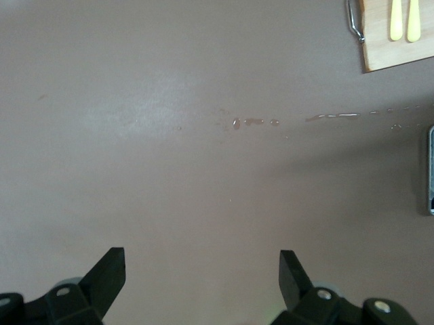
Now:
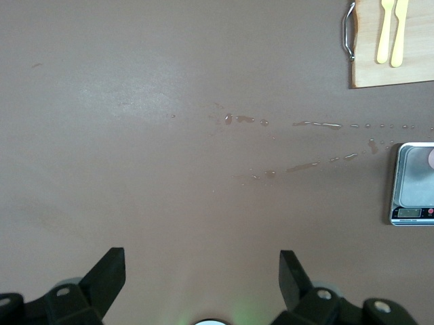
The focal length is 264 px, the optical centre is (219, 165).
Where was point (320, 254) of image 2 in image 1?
[353, 254]
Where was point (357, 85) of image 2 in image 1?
[371, 68]
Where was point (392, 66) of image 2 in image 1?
[410, 41]
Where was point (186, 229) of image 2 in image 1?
[207, 242]
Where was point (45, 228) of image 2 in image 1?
[70, 254]
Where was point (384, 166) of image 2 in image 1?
[414, 152]
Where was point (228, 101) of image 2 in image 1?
[233, 106]
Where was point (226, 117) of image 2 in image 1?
[234, 122]
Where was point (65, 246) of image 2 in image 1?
hidden
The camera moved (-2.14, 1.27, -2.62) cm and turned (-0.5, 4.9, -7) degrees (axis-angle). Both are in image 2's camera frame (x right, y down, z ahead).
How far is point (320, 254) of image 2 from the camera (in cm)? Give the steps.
Match in image 1: (353, 254)
Lens distortion: small
Corrected for the turn = (353, 254) rotated by (0.5, -4.9, 7) degrees = (314, 262)
Parallax in y = 262 - 254 = 8 px, too small to triangulate
Depth ≈ 67.1 cm
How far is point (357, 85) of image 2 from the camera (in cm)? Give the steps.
Match in image 1: (371, 68)
Lens distortion: small
Corrected for the turn = (371, 68) rotated by (0.5, -4.9, 7) degrees = (353, 87)
Parallax in x = 353 - 357 = -4 px, too small to triangulate
Depth ≈ 58.0 cm
